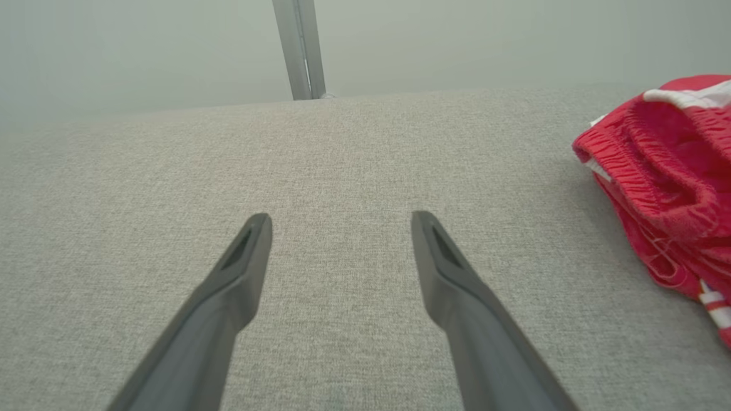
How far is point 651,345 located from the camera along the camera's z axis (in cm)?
17.2

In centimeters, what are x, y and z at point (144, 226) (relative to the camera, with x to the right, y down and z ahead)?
(-16.0, 1.5, 24.0)

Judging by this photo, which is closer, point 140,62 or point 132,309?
point 132,309

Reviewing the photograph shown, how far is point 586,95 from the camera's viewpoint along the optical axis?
379 mm

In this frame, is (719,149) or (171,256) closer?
(719,149)

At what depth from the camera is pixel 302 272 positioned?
0.20 m

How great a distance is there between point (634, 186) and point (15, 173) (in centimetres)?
51.5

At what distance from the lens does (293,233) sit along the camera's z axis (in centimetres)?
22.8

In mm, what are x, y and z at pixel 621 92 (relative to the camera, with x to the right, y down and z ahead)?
(268, -118, 385)

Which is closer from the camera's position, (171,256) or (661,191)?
(661,191)

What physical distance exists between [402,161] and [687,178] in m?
0.17

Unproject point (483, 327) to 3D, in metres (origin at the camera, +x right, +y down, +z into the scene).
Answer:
(0.024, 0.025, 0.074)

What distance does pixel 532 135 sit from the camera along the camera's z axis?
309 mm

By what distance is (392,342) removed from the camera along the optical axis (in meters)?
0.17

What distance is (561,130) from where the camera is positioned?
1.029ft

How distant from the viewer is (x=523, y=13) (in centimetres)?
62.1

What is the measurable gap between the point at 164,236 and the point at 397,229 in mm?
160

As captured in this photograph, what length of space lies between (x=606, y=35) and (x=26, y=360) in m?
0.86

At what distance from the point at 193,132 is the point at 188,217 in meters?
0.15

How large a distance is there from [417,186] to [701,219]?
14.7 cm

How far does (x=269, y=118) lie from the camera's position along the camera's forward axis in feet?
1.22
